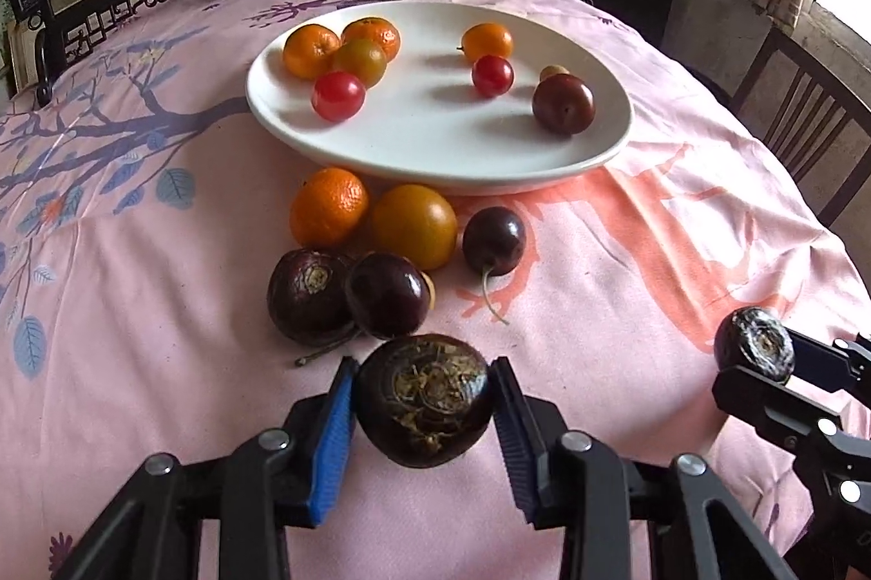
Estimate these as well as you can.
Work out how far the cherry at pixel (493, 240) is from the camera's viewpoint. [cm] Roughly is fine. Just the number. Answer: 16
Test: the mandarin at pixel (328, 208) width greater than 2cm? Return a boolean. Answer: true
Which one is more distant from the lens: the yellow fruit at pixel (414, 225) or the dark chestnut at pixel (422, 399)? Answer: yellow fruit
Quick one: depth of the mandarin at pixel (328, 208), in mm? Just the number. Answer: 154
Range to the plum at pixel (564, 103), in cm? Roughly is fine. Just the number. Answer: 21
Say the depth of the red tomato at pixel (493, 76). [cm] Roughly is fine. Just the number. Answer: 24
